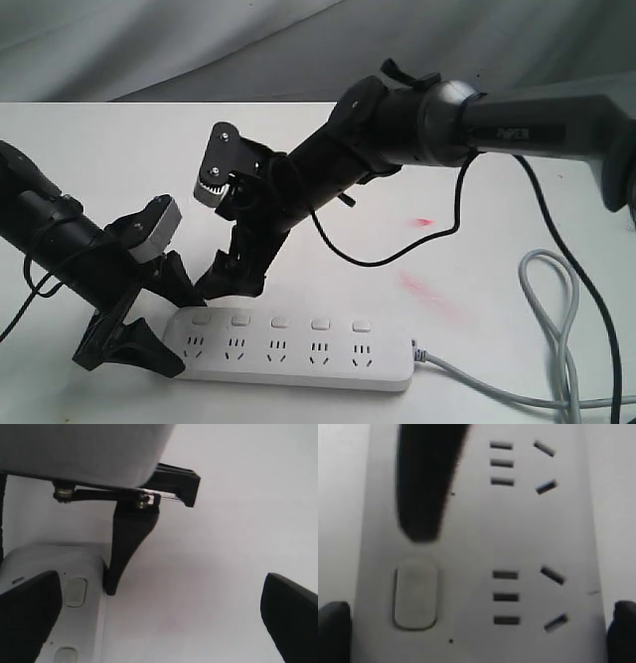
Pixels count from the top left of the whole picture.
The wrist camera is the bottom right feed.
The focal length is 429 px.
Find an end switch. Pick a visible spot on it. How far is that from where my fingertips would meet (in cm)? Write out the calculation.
Where the fingertips would meet: at (484, 650), depth ≈ 12.0 cm
End switch: at (415, 597), depth ≈ 11.6 cm
Forward = object depth - fingertip depth = 11.6 - 12.0 = -0.4 cm
Right of the fingertips ≈ -1.9 cm
Down from the fingertips ≈ -1.5 cm
Distance = sqrt(forward^2 + right^2 + down^2) = sqrt((-0.4)^2 + (-1.9)^2 + (-1.5)^2) = 2.5 cm
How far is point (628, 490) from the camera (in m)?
0.17
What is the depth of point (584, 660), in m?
0.12
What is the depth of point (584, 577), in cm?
12.8
